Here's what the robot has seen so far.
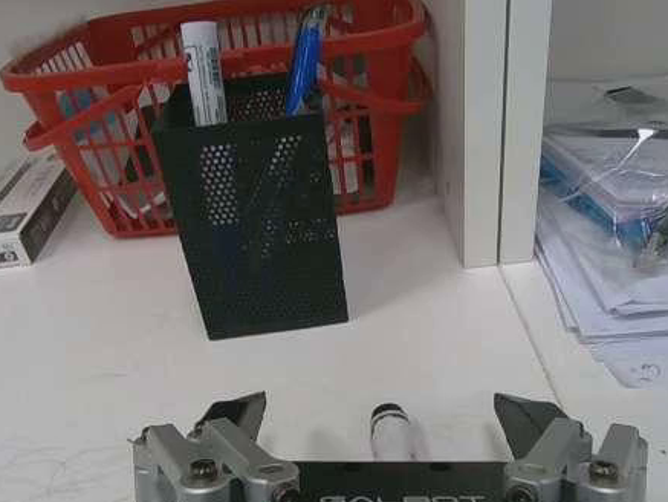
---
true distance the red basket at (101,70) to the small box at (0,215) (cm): 15.0
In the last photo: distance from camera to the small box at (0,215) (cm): 40.9
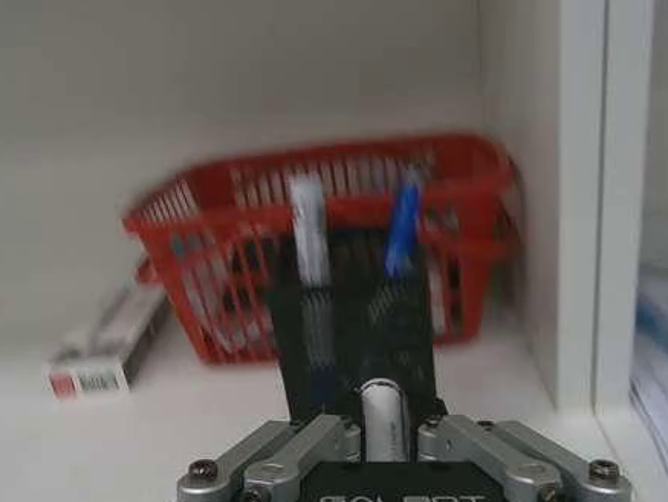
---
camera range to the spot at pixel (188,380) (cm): 40.8
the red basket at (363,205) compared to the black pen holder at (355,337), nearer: black pen holder
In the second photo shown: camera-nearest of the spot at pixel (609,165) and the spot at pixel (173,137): spot at pixel (609,165)
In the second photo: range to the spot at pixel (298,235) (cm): 31.8
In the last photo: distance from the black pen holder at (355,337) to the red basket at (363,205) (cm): 9.3
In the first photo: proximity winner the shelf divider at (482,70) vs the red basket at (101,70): shelf divider
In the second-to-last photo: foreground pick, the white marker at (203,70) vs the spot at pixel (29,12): white marker at (203,70)
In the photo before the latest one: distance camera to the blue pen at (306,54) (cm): 28.4
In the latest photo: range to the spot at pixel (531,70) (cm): 31.4
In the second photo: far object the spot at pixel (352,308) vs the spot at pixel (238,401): spot at pixel (238,401)
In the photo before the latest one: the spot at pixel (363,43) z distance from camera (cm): 32.1
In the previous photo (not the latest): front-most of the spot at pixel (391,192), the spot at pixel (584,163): spot at pixel (584,163)
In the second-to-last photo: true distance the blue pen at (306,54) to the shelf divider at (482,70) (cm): 8.2
